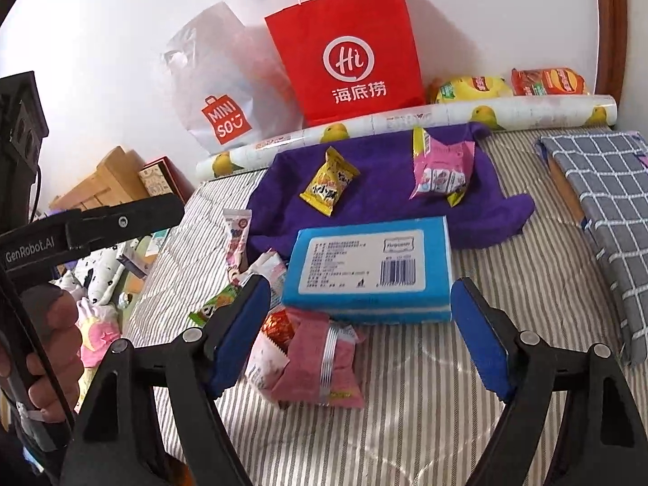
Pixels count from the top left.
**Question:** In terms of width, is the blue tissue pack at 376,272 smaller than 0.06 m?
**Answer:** no

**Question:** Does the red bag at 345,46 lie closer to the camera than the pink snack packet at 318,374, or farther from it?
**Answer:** farther

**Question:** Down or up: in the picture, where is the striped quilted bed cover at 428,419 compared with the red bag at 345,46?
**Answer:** down

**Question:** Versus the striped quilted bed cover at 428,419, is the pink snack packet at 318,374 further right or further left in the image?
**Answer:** left

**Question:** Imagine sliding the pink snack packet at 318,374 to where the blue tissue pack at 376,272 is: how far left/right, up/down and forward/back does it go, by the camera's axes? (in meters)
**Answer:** 0.048 to the right, then 0.081 up, then 0.040 forward

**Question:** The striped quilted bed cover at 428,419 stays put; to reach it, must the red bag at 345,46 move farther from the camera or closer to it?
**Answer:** closer

